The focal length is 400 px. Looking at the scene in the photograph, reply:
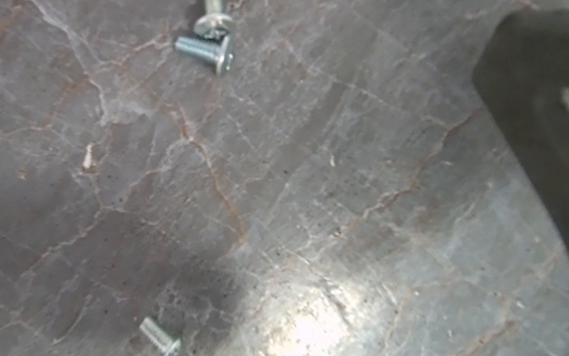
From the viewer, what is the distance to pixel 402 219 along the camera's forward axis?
13.4 cm

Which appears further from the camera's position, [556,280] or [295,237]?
[556,280]

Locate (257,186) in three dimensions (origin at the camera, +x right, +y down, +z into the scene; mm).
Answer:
(-9, 2, 121)

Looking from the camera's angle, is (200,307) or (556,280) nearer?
(200,307)

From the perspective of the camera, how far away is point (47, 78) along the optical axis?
0.101 m

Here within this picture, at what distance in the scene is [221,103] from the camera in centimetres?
11.6

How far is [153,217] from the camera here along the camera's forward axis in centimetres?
11.2

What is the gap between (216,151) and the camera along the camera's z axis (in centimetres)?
11.6

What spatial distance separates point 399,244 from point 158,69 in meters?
0.090

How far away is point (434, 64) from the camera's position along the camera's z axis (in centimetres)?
13.4

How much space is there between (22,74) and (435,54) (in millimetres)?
123

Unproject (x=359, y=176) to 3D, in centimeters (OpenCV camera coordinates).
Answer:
(2.2, -0.1, 12.9)

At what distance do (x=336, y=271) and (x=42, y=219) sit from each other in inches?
3.56

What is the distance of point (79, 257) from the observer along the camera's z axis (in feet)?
0.350

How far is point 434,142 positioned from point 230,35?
7.1cm

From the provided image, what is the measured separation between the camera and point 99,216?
108 mm

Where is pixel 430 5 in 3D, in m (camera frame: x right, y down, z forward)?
(0.042, -0.049, 0.132)

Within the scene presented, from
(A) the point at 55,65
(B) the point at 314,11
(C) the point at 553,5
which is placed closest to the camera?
(A) the point at 55,65

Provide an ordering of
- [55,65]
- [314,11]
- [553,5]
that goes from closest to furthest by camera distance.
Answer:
[55,65] → [314,11] → [553,5]

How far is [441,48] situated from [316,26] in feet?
0.128

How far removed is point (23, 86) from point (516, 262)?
16.1cm

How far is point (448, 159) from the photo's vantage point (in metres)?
0.137

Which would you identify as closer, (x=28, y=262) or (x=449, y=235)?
(x=28, y=262)
